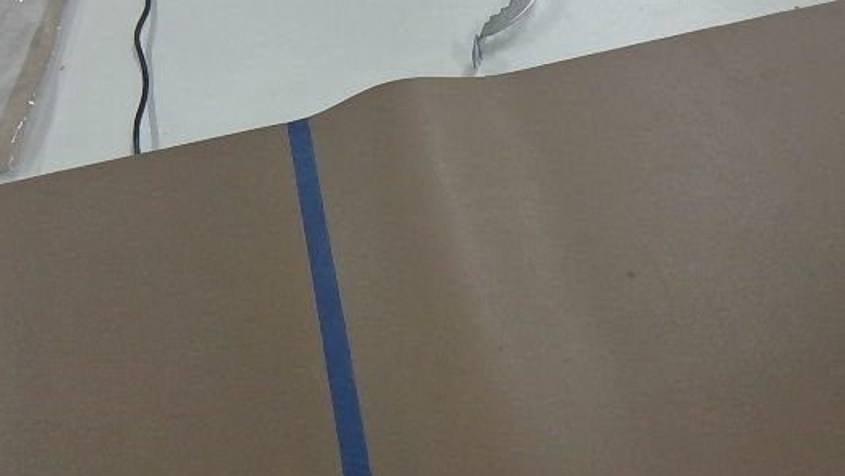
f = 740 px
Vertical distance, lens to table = 0.378 m
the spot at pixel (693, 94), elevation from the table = 0.107 m
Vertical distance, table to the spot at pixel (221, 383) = 0.106 m
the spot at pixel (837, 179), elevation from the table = 0.107 m
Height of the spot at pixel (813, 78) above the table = 0.107 m
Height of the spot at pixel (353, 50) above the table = 0.000 m
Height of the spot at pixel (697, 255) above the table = 0.107 m
